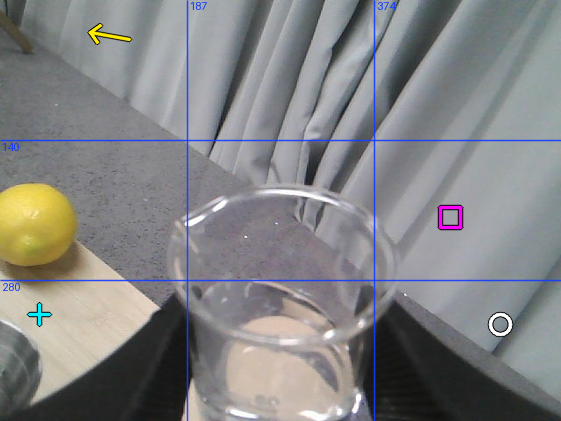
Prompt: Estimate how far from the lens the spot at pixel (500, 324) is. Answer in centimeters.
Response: 59.0 cm

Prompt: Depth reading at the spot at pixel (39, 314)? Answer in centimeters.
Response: 33.3 cm

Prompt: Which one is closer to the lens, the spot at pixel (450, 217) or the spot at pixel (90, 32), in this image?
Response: the spot at pixel (450, 217)

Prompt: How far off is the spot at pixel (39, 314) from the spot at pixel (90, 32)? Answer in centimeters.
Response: 61.3 cm

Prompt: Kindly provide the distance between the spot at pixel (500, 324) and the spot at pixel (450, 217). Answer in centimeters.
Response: 15.8 cm

